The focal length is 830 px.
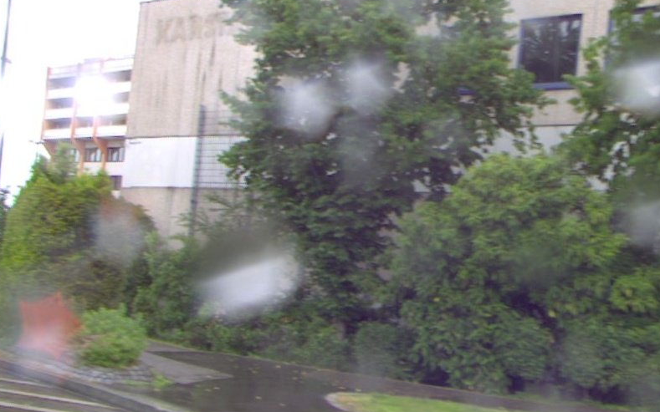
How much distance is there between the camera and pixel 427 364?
54.4 feet

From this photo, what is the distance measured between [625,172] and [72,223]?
10.2 metres

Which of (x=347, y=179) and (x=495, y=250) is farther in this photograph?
(x=347, y=179)

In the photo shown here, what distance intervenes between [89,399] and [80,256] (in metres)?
4.24

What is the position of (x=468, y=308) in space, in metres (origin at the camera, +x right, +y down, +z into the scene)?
(2.72, 1.92, 15.90)

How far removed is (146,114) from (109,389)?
19518mm

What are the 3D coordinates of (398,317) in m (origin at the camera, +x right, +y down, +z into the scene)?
(1.59, 2.48, 19.08)

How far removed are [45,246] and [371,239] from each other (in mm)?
7167

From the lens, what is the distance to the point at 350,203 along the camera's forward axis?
62.0 ft

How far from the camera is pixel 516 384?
1634 centimetres

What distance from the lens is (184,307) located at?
76.0ft

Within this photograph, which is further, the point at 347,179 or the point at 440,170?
the point at 347,179

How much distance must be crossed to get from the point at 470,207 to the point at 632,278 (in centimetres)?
326

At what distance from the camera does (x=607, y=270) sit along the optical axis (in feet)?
48.0

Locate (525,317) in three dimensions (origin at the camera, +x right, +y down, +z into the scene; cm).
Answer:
(442, 240, 1816)

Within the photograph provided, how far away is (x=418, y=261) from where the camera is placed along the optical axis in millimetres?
16355

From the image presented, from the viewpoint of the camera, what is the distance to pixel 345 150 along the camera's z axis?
17600 millimetres

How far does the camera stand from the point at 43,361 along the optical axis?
14.1 metres

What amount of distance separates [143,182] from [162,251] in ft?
21.0

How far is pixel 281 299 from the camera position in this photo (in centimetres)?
2066

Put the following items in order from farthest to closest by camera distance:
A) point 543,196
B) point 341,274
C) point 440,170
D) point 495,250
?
point 341,274 → point 440,170 → point 495,250 → point 543,196

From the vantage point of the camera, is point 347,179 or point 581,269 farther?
point 347,179

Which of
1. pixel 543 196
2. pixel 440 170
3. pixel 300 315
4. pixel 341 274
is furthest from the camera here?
pixel 300 315
